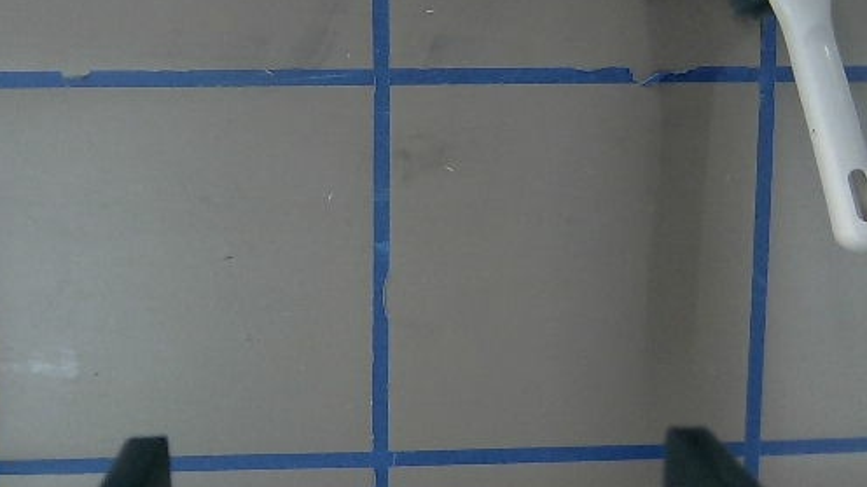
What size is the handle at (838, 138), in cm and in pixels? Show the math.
Actual size: about 12.1 cm
Opposite edges: (811, 29), (866, 251)
Size in pixels = sqrt((866 - 811)^2 + (251 - 29)^2) = 229 px
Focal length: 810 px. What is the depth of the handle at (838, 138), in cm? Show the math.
Depth = focal length * actual size / size in pixels = 810 * 12.1 / 229 = 42.8 cm
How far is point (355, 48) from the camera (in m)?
0.485
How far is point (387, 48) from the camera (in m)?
0.486
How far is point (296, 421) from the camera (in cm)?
50.5
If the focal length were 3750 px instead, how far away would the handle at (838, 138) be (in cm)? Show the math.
Depth = focal length * actual size / size in pixels = 3750 * 12.1 / 229 = 198.1 cm
